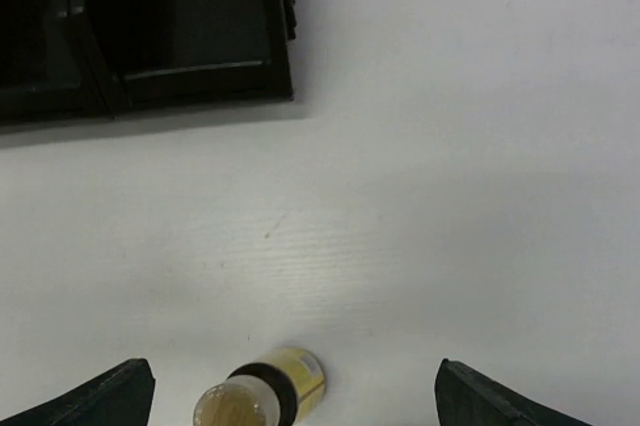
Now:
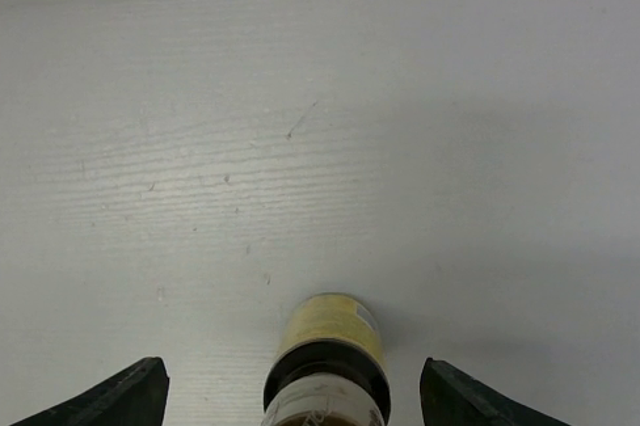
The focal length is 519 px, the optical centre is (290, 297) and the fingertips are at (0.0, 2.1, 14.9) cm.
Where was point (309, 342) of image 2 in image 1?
[253, 364]
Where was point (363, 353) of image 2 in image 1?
[287, 378]
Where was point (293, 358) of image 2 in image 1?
[241, 369]
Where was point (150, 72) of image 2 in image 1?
[174, 191]
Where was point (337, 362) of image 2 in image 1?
[267, 376]
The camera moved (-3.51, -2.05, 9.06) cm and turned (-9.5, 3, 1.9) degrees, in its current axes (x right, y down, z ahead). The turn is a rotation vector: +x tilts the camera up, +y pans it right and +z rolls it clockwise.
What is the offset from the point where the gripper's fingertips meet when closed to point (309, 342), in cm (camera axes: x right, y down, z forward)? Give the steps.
Same point in image 1: (253, 364)
Lens distortion: small
With the camera's turn undone = (253, 364) rotated by (9.5, -3, -1.9) degrees = (227, 279)
Parallax in x = 227 - 309 = -82 px
Pixels from centre = 227 - 290 = -63 px
Depth = (focal length × move right - pixels from centre × move ahead) / parallax = (519 × (-3.51) - (-63) × 9.06) / (-82) = (-1821.69 - (-570.78)) / (-82) = -1250.91 / (-82) = 15.3 cm
Right of the camera = (x - centre x) × depth / focal length = (309 - 290) × 15.3 / 519 = 0.6 cm
Down from the camera = (y - centre y) × depth / focal length = (342 - 297) × 15.3 / 519 = 1.3 cm
Offset = (right, down, depth) - fingertips = (0.6, 1.3, 15.3) - (0.0, 2.1, 14.9) = (0.6, -0.8, 0.4) cm
Is that point where the fingertips would close? maybe
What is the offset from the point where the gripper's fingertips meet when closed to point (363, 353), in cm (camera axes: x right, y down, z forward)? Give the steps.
Same point in image 1: (287, 378)
Lens distortion: small
With the camera's turn undone = (287, 378) rotated by (9.5, -3, -1.9) degrees = (261, 292)
Parallax in x = 261 - 363 = -102 px
Pixels from centre = 261 - 290 = -29 px
Depth = (focal length × move right - pixels from centre × move ahead) / parallax = (519 × (-3.51) - (-29) × 9.06) / (-102) = (-1821.69 - (-262.74)) / (-102) = -1558.95 / (-102) = 15.3 cm
Right of the camera = (x - centre x) × depth / focal length = (363 - 290) × 15.3 / 519 = 2.2 cm
Down from the camera = (y - centre y) × depth / focal length = (353 - 297) × 15.3 / 519 = 1.7 cm
Offset = (right, down, depth) - fingertips = (2.2, 1.7, 15.3) - (0.0, 2.1, 14.9) = (2.2, -0.4, 0.4) cm
Is that point where the fingertips would close? maybe
